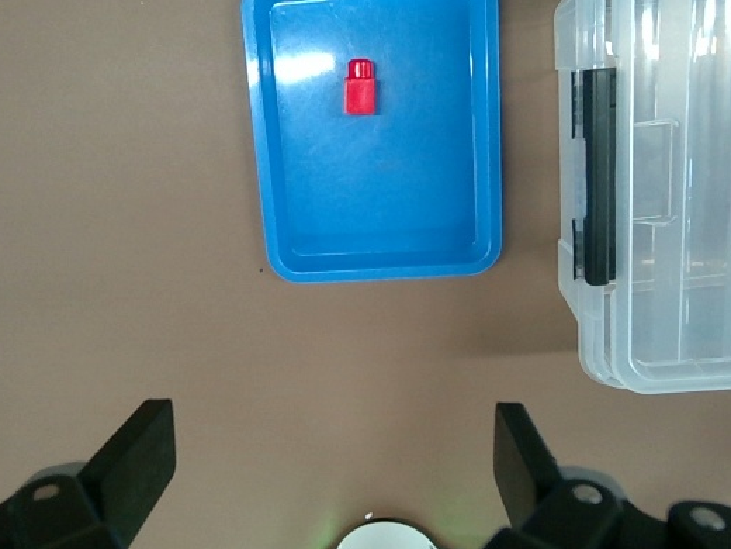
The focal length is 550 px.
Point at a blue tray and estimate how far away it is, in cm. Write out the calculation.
Location: (387, 193)
Edges: (253, 129), (497, 114)
Size in pixels = sqrt((497 - 253)^2 + (129 - 114)^2) = 244 px
True size: about 26.5 cm
Depth = focal length * true size / size in pixels = 550 * 26.5 / 244 = 59.7 cm
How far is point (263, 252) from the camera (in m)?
0.653
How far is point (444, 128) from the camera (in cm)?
61.1
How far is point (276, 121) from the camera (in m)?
0.612
